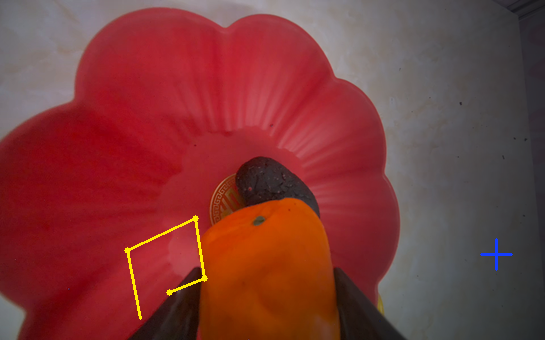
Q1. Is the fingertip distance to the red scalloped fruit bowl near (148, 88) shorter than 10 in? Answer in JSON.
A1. {"result": true}

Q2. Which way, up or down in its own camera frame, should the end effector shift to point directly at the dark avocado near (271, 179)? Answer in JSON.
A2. {"result": "up"}

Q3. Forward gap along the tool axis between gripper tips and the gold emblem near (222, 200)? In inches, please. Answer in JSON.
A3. {"result_in": 2.8}

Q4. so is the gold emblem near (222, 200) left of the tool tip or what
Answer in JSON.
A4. {"result": true}

